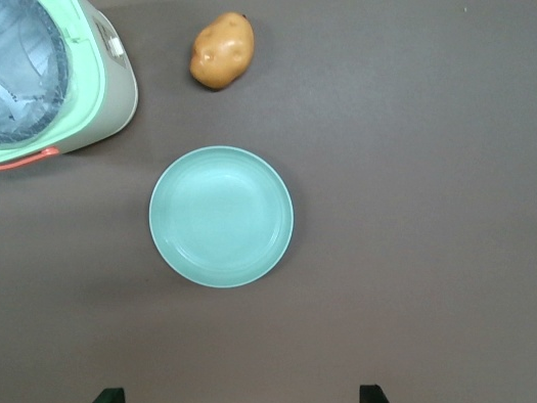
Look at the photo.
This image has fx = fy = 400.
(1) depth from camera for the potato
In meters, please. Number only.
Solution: 0.461
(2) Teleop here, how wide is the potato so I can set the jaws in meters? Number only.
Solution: 0.089
